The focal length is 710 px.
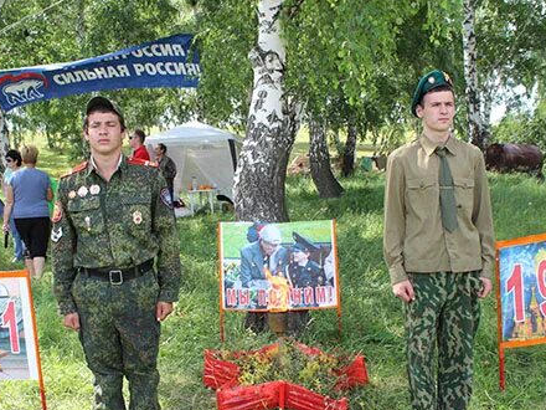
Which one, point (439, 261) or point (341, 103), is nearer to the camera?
point (439, 261)

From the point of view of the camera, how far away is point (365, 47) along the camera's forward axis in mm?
5357

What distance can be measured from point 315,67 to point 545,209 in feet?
20.2

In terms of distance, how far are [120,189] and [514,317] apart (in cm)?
281

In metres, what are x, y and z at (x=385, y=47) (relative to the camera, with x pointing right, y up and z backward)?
(0.98, 1.37, -6.25)

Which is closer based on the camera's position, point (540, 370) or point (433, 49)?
point (540, 370)

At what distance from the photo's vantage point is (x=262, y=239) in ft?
18.0

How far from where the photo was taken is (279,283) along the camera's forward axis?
5386 millimetres

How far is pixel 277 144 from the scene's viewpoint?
20.3ft

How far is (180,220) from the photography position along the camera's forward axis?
13668 millimetres

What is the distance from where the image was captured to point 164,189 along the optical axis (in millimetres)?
3601

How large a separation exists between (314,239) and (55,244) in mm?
2438

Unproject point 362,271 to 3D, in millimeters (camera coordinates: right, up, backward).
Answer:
(949, -702, -7457)

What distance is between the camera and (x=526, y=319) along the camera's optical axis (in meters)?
4.77

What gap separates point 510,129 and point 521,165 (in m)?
11.3

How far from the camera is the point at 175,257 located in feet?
11.8

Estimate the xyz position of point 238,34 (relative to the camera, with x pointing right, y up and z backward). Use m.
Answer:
(-0.33, 1.67, -6.95)

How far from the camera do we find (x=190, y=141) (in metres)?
15.8

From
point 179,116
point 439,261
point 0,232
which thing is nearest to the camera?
point 439,261

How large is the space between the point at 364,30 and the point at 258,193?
167 cm

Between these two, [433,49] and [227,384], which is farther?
[433,49]

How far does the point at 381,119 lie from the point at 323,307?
38.5ft

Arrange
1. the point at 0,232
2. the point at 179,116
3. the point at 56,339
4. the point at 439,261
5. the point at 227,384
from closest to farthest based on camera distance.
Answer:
the point at 439,261 < the point at 227,384 < the point at 56,339 < the point at 0,232 < the point at 179,116
